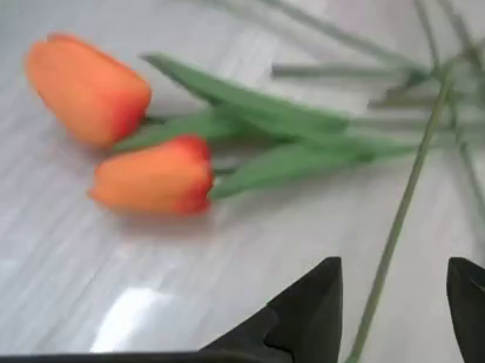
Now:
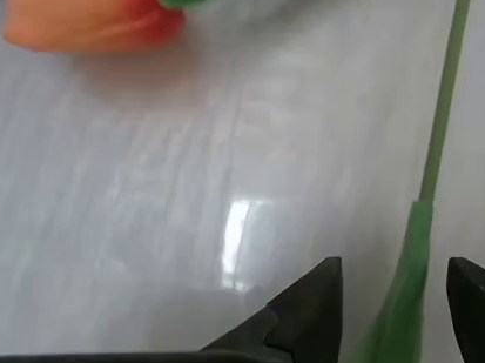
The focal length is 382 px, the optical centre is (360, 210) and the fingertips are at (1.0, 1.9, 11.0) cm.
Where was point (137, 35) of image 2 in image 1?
[182, 208]
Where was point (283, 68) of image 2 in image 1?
[266, 232]
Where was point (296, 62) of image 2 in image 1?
[275, 230]
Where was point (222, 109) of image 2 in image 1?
[218, 256]
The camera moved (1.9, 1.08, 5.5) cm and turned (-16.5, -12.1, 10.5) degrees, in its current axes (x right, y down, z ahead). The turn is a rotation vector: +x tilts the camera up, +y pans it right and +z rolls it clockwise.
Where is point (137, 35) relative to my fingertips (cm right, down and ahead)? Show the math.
In image 1: (182, 208)
Lens distortion: small
Without the rotation = (182, 208) rotated by (16.5, 12.1, -10.5) degrees = (261, 124)
Disparity in x = 261 - 137 = 124 px
Pixels from centre = 261 - 360 = -99 px
Depth = (focal length * move right - pixels from centre * move ahead) / disparity = (382 * 1.9 - (-99) * 5.5) / 124 = (725.8 - (-544.5)) / 124 = 1270.3 / 124 = 10.2 cm
Right of the camera = (x - centre x) * depth / focal length = (137 - 360) * 10.2 / 382 = -6.0 cm
Down from the camera = (y - centre y) * depth / focal length = (35 - 210) * 10.2 / 382 = -4.7 cm
From the fingertips = (right, down, depth) - fingertips = (-6.0, -4.7, 10.2) - (1.0, 1.9, 11.0) = (-7.0, -6.6, -0.8) cm
Between the fingers? no
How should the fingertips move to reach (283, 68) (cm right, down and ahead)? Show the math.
In image 1: (266, 232)
Lens distortion: small
Without the rotation = (266, 232) rotated by (16.5, 12.1, -10.5) degrees = (343, 131)
Disparity in y = 131 - 68 = 63 px
Pixels from centre = 131 - 210 = -79 px
Depth = (focal length * move down - pixels from centre * move ahead) / disparity = (382 * 1.08 - (-79) * 5.5) / 63 = (412.56 - (-434.5)) / 63 = 847.06 / 63 = 13.4 cm
Right of the camera = (x - centre x) * depth / focal length = (283 - 360) * 13.4 / 382 = -2.7 cm
Down from the camera = (y - centre y) * depth / focal length = (68 - 210) * 13.4 / 382 = -5.0 cm
From the fingertips = (right, down, depth) - fingertips = (-2.7, -5.0, 13.4) - (1.0, 1.9, 11.0) = (-3.7, -6.9, 2.4) cm
Between the fingers? no
